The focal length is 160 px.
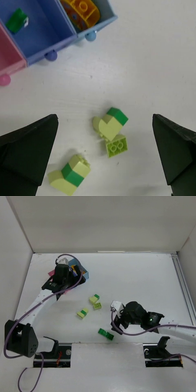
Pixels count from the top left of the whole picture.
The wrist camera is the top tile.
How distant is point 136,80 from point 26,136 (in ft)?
0.960

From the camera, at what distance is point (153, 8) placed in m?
0.362

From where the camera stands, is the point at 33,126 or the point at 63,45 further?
the point at 63,45

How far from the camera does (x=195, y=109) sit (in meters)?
0.447

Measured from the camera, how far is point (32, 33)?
266mm

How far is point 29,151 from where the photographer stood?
105 millimetres

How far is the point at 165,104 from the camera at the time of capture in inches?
15.61

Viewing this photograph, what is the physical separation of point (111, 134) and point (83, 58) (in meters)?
0.153

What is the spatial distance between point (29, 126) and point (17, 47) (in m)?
0.129

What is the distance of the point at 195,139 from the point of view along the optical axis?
0.080 metres

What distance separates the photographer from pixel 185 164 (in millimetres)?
81

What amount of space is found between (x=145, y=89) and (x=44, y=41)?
0.233 meters

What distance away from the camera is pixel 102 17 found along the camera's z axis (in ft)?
0.892

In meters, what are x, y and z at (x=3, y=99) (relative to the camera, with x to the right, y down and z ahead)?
(-0.147, 0.003, 0.260)

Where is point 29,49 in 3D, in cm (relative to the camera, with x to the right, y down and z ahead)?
(-11.1, -7.7, 26.6)

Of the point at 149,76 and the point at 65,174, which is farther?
the point at 149,76

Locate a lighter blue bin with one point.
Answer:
(103,18)

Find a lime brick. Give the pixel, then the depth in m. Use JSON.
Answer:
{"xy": [116, 145], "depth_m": 0.323}

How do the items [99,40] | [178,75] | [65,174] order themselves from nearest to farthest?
[65,174] → [99,40] → [178,75]
